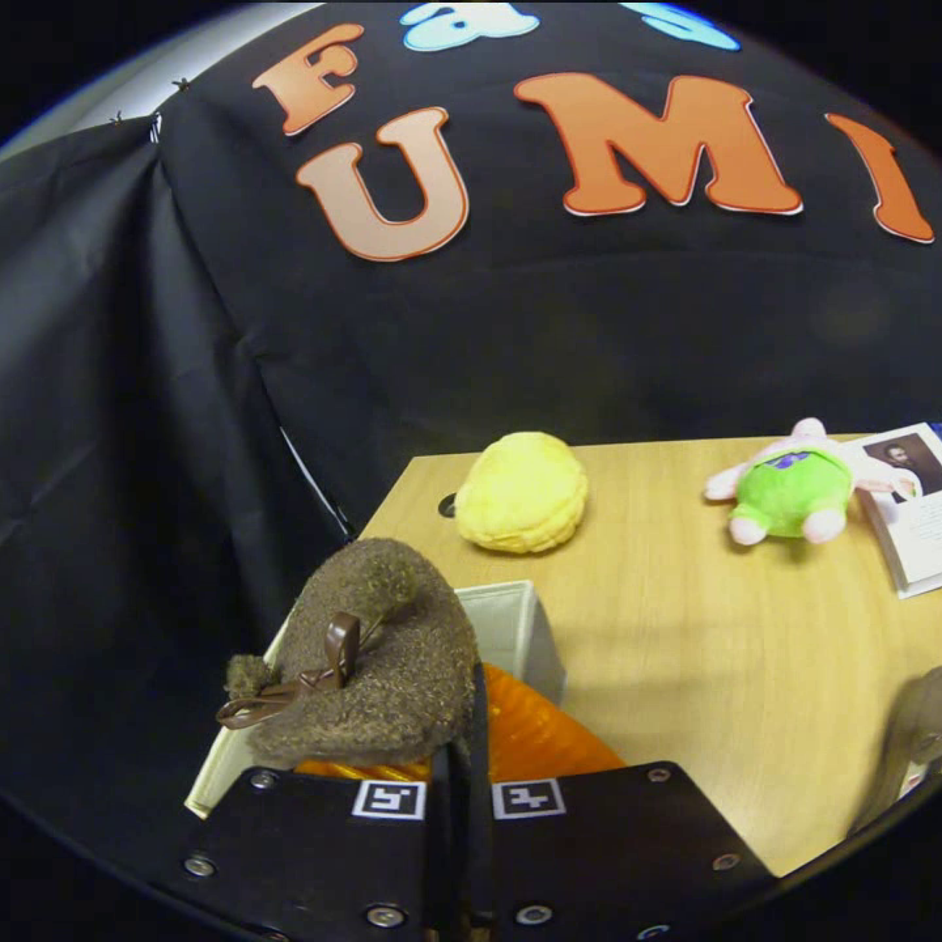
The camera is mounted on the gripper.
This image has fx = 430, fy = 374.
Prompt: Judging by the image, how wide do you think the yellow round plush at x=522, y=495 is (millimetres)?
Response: The estimated width of the yellow round plush at x=522, y=495 is 138 millimetres.

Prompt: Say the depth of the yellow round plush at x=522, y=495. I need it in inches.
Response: The yellow round plush at x=522, y=495 lies at roughly 17.8 inches from the camera.

